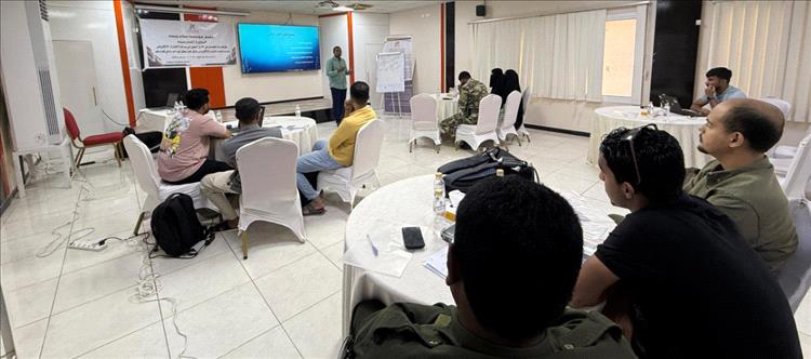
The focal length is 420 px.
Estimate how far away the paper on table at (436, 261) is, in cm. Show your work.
Opposite edges: (445, 246), (445, 279)
Real size ≈ 10.9 cm
Size in the image = 279 - 246 = 33 px
Distance = focal length × real size / size in the image = 420 × 10.9 / 33 = 138.7 cm
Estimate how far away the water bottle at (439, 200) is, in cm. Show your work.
Opposite edges: (439, 190), (439, 214)
Real size ≈ 10.3 cm
Size in the image = 214 - 190 = 24 px
Distance = focal length × real size / size in the image = 420 × 10.3 / 24 = 180.2 cm
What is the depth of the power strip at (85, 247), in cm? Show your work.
Opposite edges: (68, 245), (106, 247)
Real size ≈ 28.9 cm
Size in the image = √((106 - 68)² + (247 - 245)²) = 38 px
Distance = focal length × real size / size in the image = 420 × 28.9 / 38 = 319.4 cm
